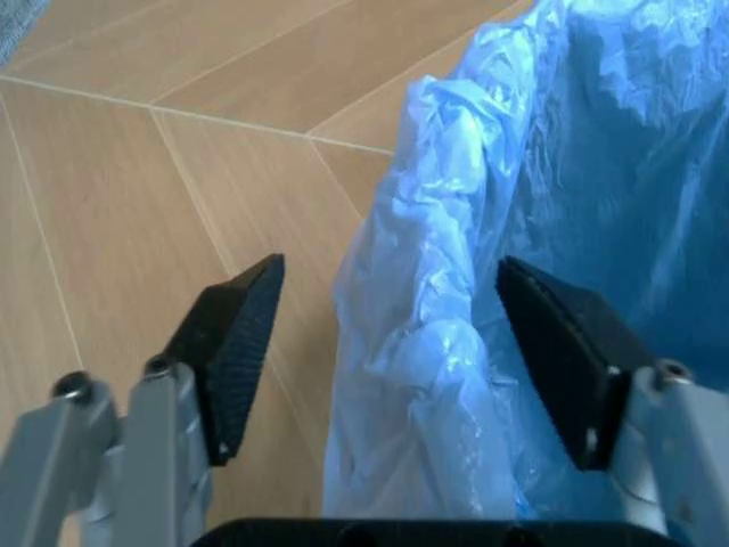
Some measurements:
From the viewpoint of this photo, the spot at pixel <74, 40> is 0.479 m away.
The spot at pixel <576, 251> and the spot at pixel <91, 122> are 0.505 m apart.
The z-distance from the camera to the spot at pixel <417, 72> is 0.481 m.
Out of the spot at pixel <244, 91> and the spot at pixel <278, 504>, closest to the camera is the spot at pixel <278, 504>.
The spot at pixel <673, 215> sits 0.182 m from the camera.
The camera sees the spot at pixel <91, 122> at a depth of 0.427 m.
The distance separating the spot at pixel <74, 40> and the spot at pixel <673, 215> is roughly 0.645 m.
